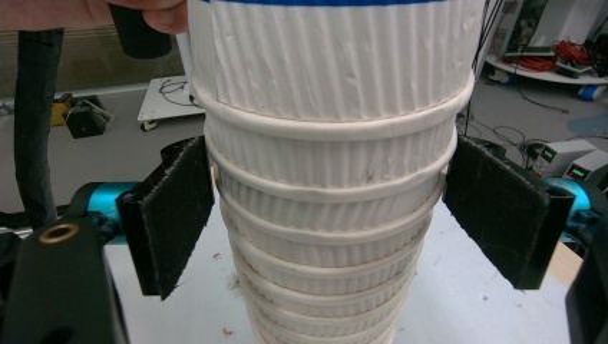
[request] Please verify whether the lens is less than 0.036m from the white cups at (330, 215). Yes or no?
[reply] no
[request] Say the depth of point (191, 116).
[reply] 1.988m, roughly.
[request] I'd like the distance from the camera to point (73, 52).
[reply] The depth is 2.178m.
[request] With point (192, 149) as zero, what's the depth of point (108, 45)?
[reply] Point (108, 45) is farther by 2.138m.
[request] What's the range from the camera to point (119, 96)?
[reply] 2.253m, roughly.
[request] How far does the camera sit from point (578, 295)?
[reply] About 0.064m.
[request] What is the distance between the camera and point (277, 32)?
[reply] Its depth is about 0.056m.
